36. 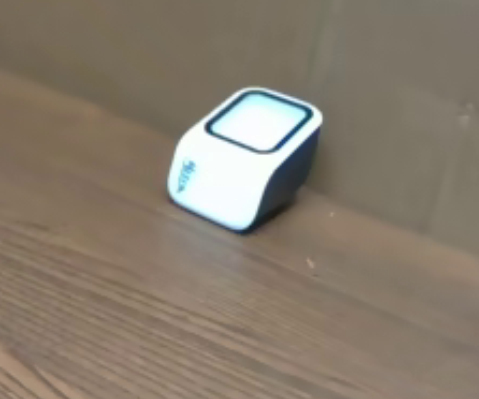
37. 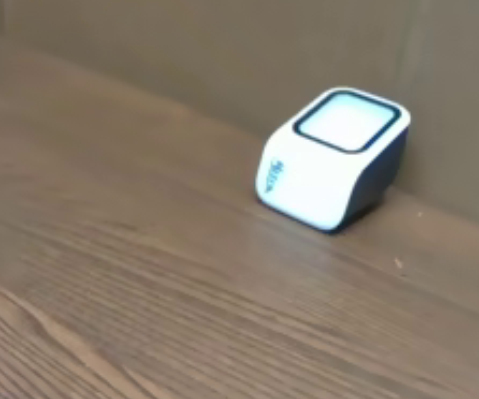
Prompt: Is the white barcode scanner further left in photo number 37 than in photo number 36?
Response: no

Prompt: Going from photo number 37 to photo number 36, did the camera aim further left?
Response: no

